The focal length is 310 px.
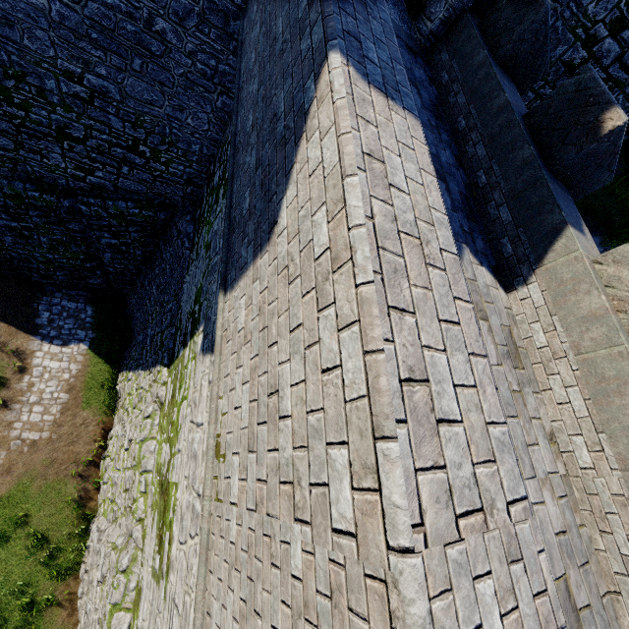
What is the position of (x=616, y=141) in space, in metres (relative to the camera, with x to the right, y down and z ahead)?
(4.38, -2.52, 4.56)

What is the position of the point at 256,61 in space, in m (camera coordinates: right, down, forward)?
(-0.90, -3.90, 4.84)

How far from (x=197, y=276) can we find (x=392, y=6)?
27.1ft

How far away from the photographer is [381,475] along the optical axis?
4.30 ft

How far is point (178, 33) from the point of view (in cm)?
711

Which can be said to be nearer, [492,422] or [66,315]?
[492,422]

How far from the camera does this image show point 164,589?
5918 millimetres

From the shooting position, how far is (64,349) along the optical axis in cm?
1353

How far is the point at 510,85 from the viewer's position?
20.3 ft

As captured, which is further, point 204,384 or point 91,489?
point 91,489

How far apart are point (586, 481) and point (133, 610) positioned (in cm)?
1084

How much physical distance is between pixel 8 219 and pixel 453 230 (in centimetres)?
1487

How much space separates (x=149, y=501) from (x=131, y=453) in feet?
8.26

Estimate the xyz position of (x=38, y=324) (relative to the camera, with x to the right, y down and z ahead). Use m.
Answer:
(-11.72, 0.44, 13.37)

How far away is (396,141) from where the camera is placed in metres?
2.44

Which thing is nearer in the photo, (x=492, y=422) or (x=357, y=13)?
(x=492, y=422)

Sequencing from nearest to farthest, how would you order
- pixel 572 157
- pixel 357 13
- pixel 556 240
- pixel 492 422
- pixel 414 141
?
pixel 492 422, pixel 414 141, pixel 357 13, pixel 556 240, pixel 572 157

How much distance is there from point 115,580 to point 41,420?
23.0ft

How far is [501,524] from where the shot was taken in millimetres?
1479

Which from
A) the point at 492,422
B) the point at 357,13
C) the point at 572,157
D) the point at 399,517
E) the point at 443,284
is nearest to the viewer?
the point at 399,517

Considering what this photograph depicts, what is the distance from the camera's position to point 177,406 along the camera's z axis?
8000mm

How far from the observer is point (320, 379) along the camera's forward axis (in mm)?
1816

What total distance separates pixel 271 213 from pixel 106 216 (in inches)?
446
